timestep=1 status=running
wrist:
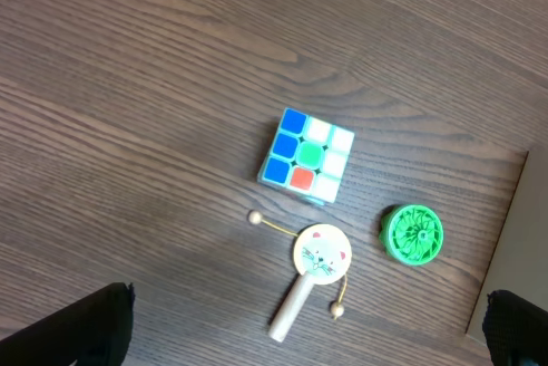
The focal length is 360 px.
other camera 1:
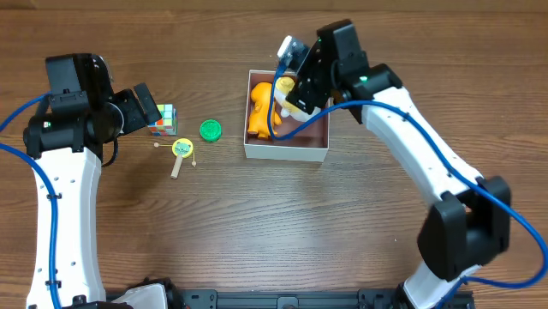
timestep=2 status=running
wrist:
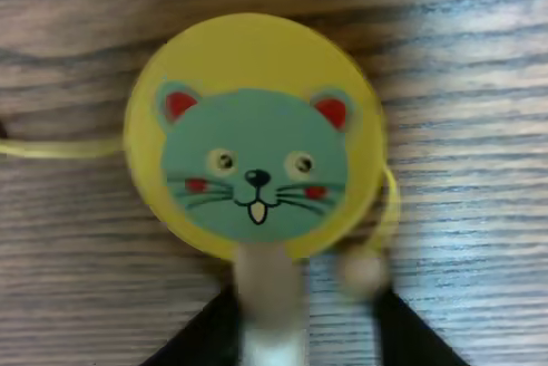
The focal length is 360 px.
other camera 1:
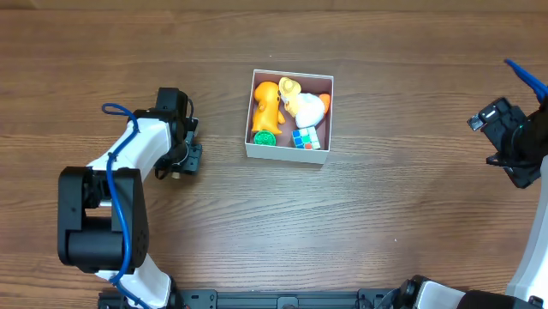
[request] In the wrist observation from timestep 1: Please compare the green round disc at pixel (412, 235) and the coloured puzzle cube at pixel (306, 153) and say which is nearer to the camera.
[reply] The coloured puzzle cube.
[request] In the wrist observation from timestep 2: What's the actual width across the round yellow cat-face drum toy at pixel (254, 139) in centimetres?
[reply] About 5 cm.
